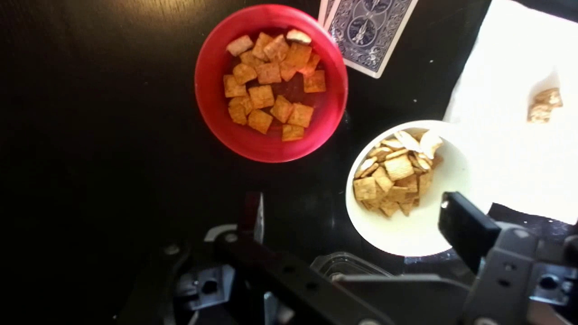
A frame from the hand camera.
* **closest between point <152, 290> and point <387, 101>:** Point <152, 290>.
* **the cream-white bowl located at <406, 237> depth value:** 288 millimetres.
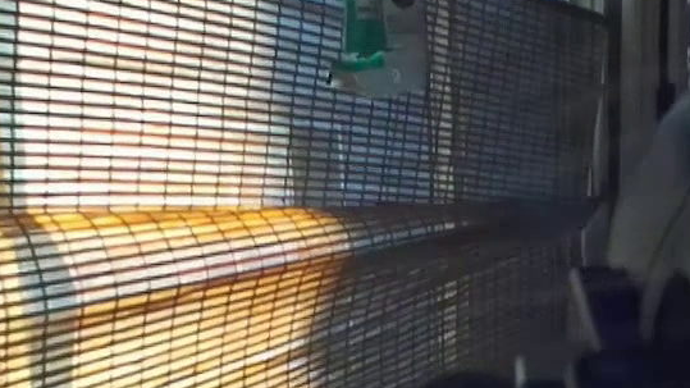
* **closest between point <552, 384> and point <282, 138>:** Point <552, 384>.
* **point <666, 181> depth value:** 152 millimetres.
